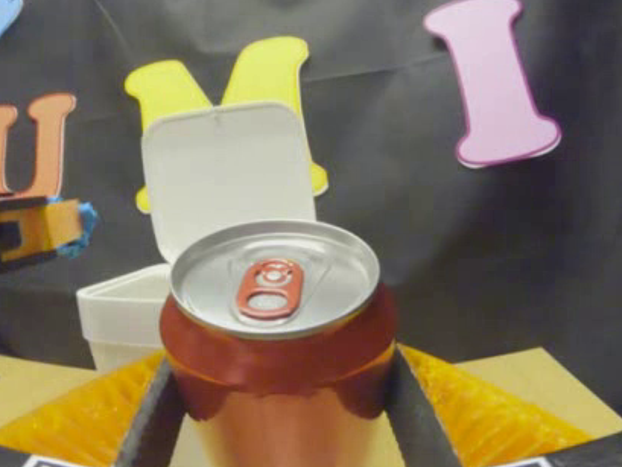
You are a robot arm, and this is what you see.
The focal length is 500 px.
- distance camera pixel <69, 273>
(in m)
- 0.867 meters from the camera.
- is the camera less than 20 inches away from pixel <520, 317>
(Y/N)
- N
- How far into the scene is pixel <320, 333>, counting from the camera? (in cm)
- It's about 11.0 centimeters away.
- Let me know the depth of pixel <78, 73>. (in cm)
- Estimated at 85.4 centimeters.
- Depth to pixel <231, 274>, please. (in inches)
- It's roughly 4.9 inches from the lens.
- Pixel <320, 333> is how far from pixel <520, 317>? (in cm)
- Somewhere around 72.9 centimeters.
